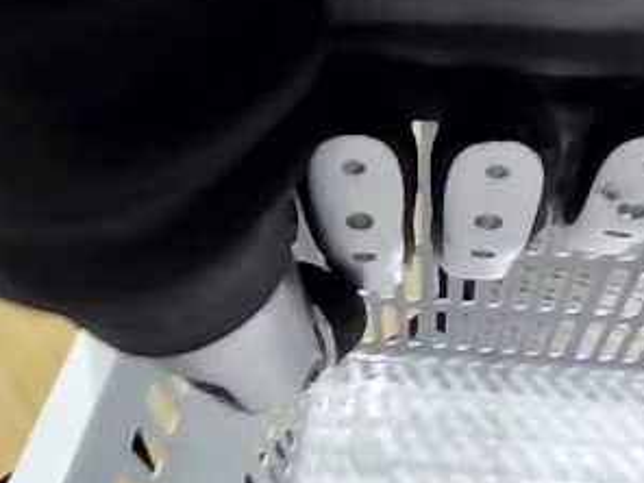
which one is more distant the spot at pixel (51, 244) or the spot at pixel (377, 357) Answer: the spot at pixel (377, 357)
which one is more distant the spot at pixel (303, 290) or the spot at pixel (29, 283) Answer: the spot at pixel (303, 290)
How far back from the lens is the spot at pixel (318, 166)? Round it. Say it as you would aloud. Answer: eight centimetres
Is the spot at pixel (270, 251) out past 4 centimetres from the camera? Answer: yes
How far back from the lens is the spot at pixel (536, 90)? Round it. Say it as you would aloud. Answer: eight centimetres
